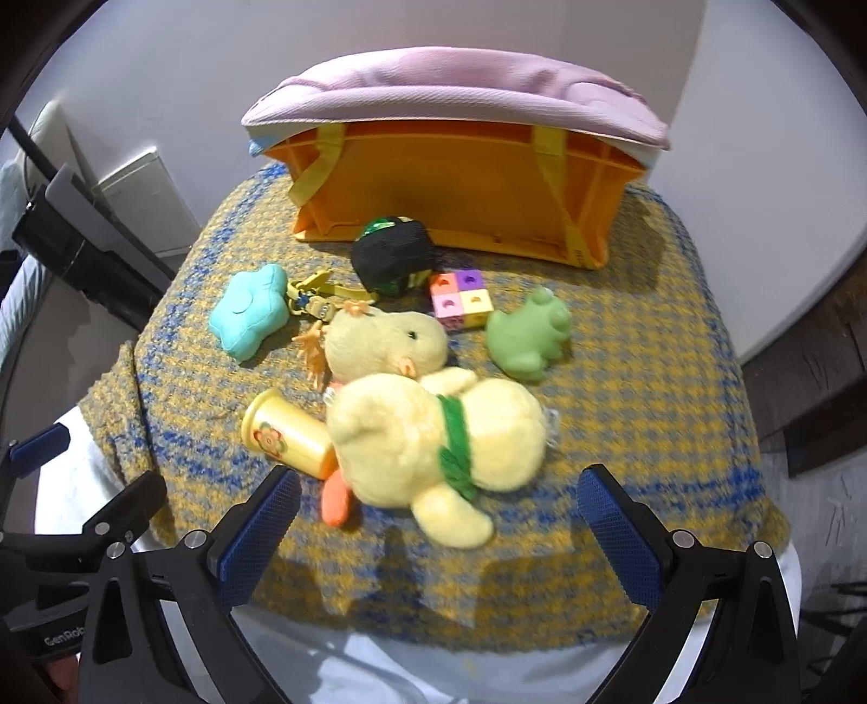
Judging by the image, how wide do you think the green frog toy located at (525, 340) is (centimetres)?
My estimate is 6.0 cm.
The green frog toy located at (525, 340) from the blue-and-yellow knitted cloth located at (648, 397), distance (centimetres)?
Estimated: 10.7 cm.
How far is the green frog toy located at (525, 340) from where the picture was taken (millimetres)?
The depth is 208 mm.
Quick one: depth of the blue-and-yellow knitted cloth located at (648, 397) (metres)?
I'd estimate 0.210 m.
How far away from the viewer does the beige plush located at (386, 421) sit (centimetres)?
I'd estimate 14.5 cm.
